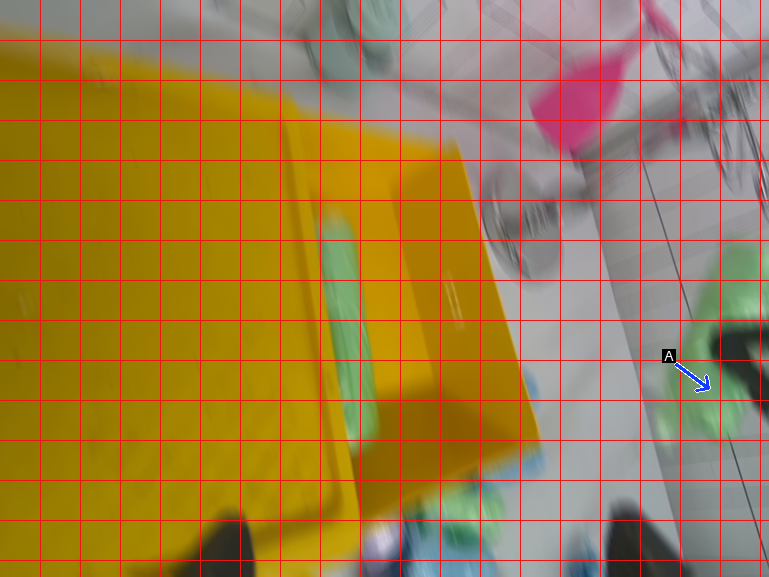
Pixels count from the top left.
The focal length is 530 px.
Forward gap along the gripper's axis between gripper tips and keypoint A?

15.6 centimeters or so.

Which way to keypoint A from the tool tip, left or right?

Right.

